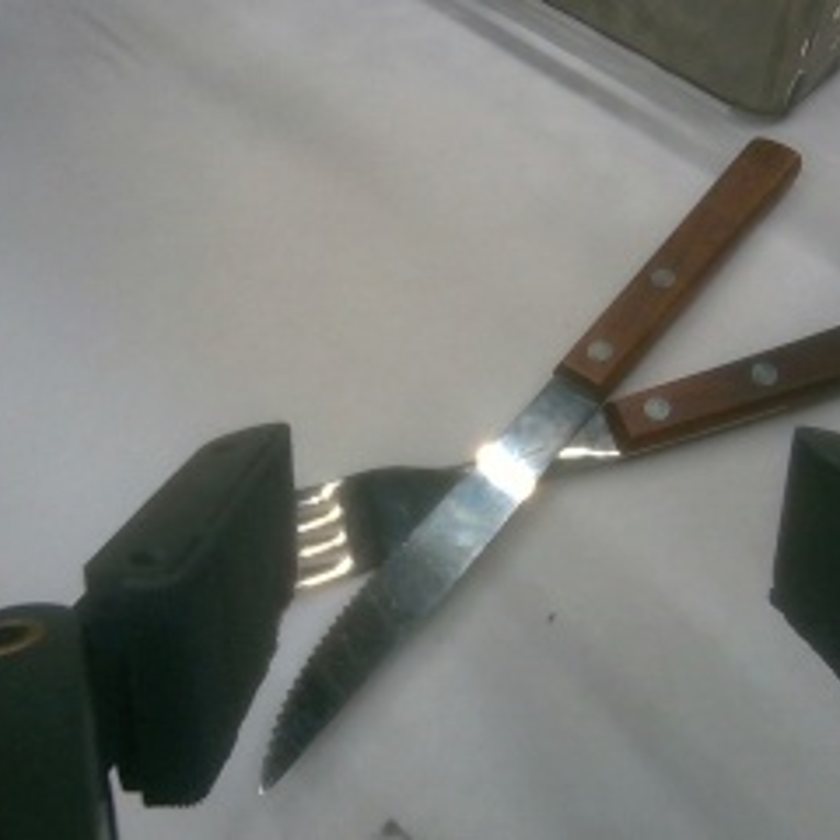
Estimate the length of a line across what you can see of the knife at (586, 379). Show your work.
True span ≈ 19.9 cm
Endpoints: (269, 747), (786, 148)
Span in the image = √((786 - 269)² + (747 - 148)²) = 791 px
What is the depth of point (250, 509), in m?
0.084
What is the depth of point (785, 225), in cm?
20.8
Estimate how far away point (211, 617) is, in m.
0.073
